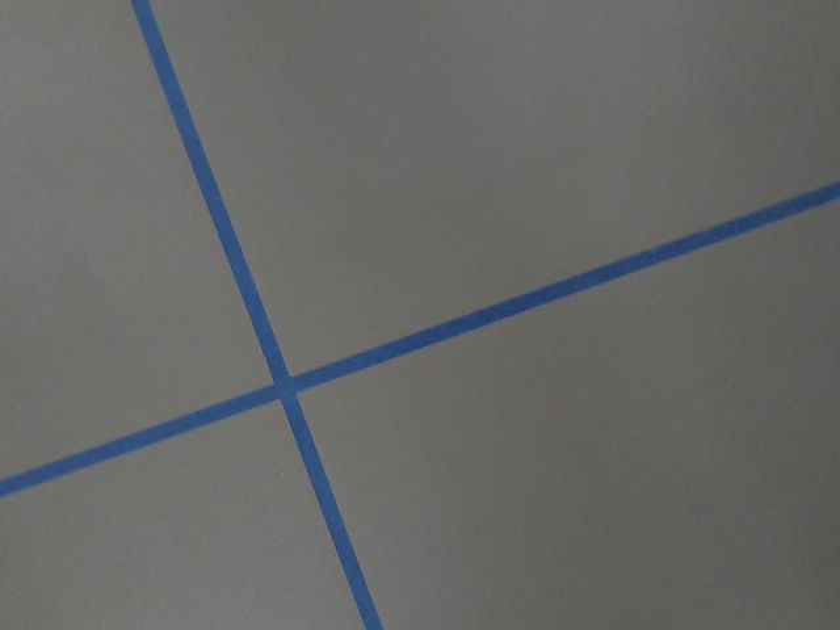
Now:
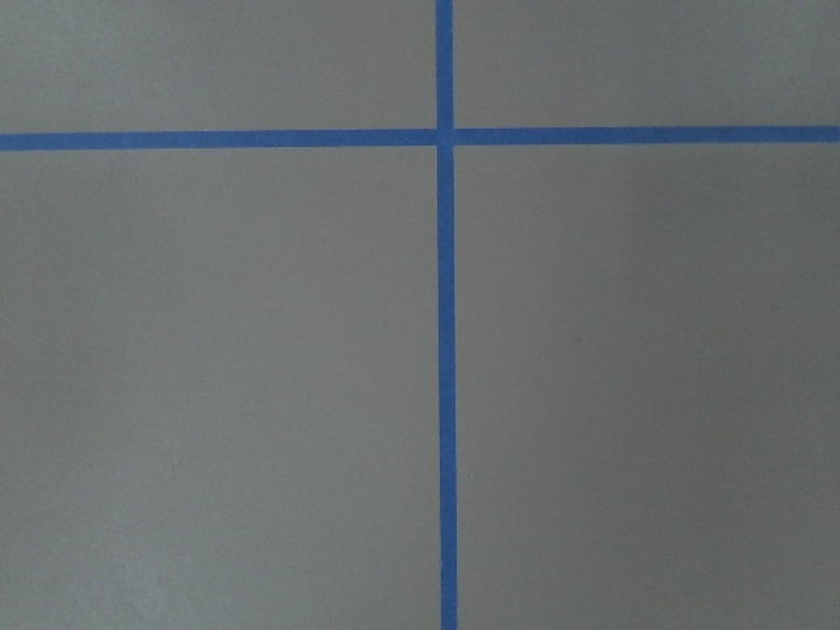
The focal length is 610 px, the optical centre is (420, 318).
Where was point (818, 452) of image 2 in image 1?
[714, 503]
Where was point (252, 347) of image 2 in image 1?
[151, 583]
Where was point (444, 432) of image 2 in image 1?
[361, 601]
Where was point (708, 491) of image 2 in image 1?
[624, 573]
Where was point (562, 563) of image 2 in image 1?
out of view
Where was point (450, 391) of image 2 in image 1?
[354, 562]
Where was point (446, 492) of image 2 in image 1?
out of view
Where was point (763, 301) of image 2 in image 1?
[618, 382]
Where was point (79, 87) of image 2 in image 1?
out of view
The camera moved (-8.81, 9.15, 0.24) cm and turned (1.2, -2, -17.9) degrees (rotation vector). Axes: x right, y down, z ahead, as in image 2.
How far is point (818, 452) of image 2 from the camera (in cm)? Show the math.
Match in image 1: (714, 503)
Lens distortion: small
Corrected for the turn = (714, 503) rotated by (-1.2, 2, 17.9) degrees = (667, 607)
Parallax in y = 607 − 452 = 155 px
Pixels from centre = 607 − 318 = 289 px
Depth = (focal length × move down − pixels from centre × move ahead) ÷ parallax = (610 × 9.15 − 289 × 0.24) ÷ 155 = (5581.5 − 69.36) ÷ 155 = 5512.14 ÷ 155 = 35.6 cm
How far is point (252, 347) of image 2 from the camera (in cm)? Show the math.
Match in image 1: (151, 583)
Lens distortion: small
Corrected for the turn = (151, 583) rotated by (-1.2, 2, 17.9) degrees = (105, 502)
Parallax in y = 502 − 347 = 155 px
Pixels from centre = 502 − 318 = 184 px
Depth = (focal length × move down − pixels from centre × move ahead) ÷ parallax = (610 × 9.15 − 184 × 0.24) ÷ 155 = (5581.5 − 44.16) ÷ 155 = 5537.34 ÷ 155 = 35.7 cm
